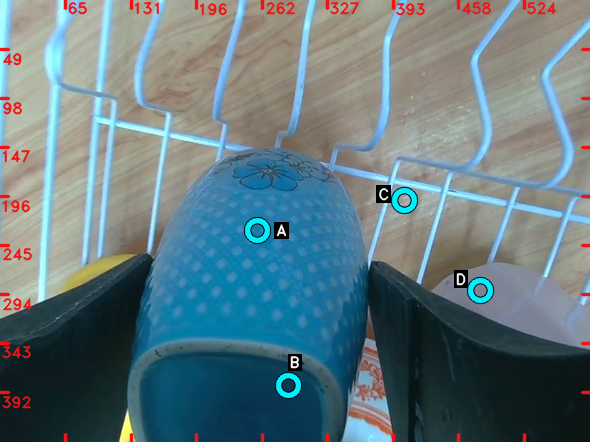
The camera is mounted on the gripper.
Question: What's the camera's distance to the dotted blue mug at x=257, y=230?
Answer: Close to 108 millimeters.

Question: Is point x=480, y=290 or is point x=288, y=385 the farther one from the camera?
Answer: Point x=480, y=290 is farther.

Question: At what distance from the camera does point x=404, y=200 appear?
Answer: Its depth is about 231 millimeters.

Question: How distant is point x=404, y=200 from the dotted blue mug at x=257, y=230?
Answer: Estimated: 144 millimeters.

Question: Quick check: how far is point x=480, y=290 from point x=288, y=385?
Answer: About 142 millimeters, straight-line.

